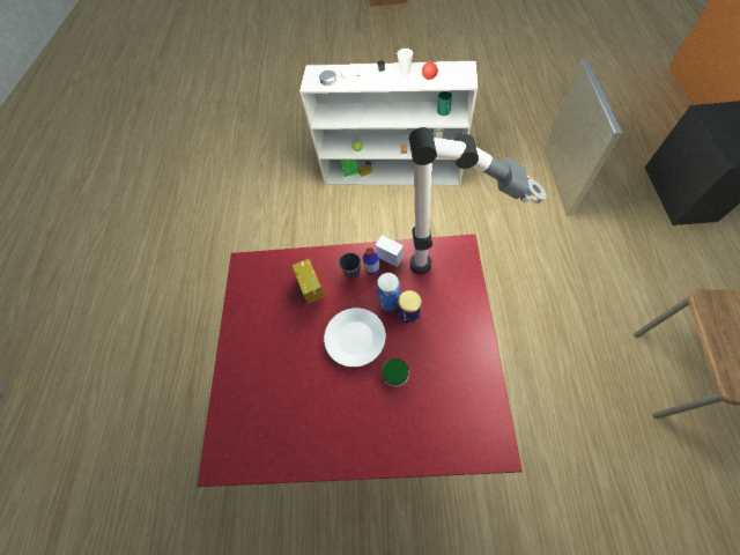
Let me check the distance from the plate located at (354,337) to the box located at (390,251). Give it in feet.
~1.1 ft
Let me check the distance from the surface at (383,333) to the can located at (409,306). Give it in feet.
~0.5 ft
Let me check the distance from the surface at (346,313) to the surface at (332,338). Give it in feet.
~0.3 ft
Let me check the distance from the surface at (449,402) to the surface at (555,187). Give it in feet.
~5.7 ft
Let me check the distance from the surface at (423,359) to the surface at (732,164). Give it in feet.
~5.8 ft
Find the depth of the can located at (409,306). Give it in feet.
4.1 ft.
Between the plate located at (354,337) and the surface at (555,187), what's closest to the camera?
The plate located at (354,337) is the nearer one.
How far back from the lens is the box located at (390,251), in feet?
4.6 ft from the camera.
